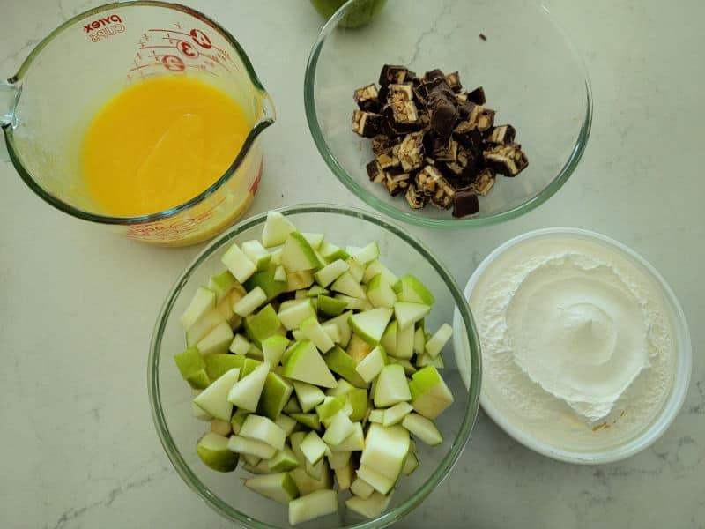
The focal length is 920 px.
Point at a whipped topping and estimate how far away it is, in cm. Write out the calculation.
Location: (573, 339)
Edges: (511, 246), (634, 433)
Size in pixels = √((634 - 511)² + (433 - 246)²) = 224 px
True size ≈ 13.0 cm
Depth = focal length · true size / size in pixels = 920 · 13.0 / 224 = 53.4 cm
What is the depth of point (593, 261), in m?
0.546
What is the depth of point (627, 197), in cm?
58.2
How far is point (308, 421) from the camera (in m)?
0.473
